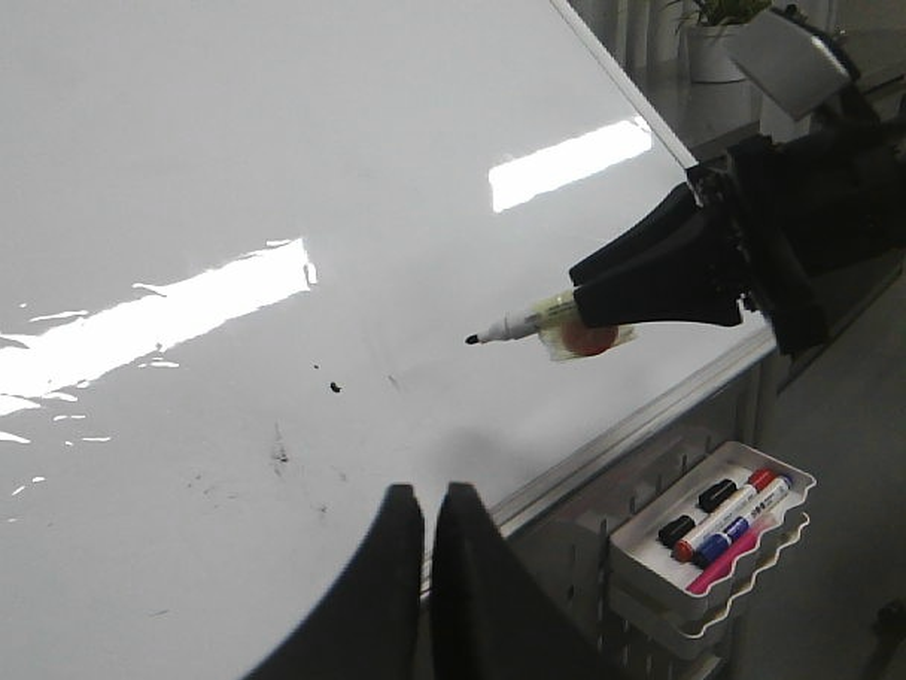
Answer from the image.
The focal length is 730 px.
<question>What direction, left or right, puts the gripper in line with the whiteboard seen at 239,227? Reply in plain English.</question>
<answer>From the hand's current position, the whiteboard seen at 239,227 is to the left.</answer>
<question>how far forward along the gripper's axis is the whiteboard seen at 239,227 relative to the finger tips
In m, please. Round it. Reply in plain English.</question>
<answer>Along the tool axis, the whiteboard seen at 239,227 sits beyond the tool tip by 0.34m.</answer>
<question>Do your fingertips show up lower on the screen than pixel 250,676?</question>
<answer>No.</answer>
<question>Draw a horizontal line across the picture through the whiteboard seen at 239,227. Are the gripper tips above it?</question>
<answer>No.</answer>
